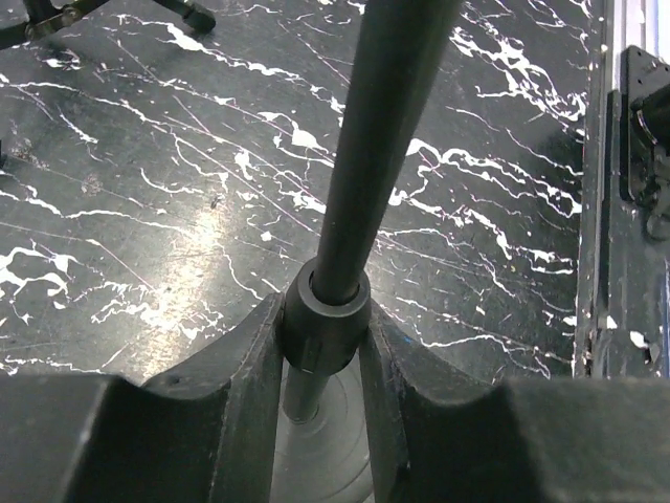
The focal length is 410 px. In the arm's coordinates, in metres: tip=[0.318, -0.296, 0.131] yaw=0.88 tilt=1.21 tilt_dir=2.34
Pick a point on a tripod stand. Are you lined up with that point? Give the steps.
Tripod stand: pixel (47, 18)
Going straight down, the gripper lands at: (322, 304)
Offset right in the image ~ -0.148 m
Offset up in the image ~ 0.179 m
Image right, in the arm's axes = (cos(yaw), sin(yaw)) = (cos(0.88), sin(0.88)) = (0.637, 0.771)
Image up, in the arm's axes = (-sin(yaw), cos(yaw)) = (-0.771, 0.637)
Move = offset right * image right + offset up * image up = -0.148 * (0.637, 0.771) + 0.179 * (-0.771, 0.637) = (-0.232, 0.000) m
New position = tip + move = (0.318, -0.296) + (-0.232, 0.000) = (0.086, -0.296) m
Distance to move = sqrt((-0.232)**2 + 0.000**2) = 0.232 m
Lined up (within 0.02 m)? 0.232 >= 0.02, so no
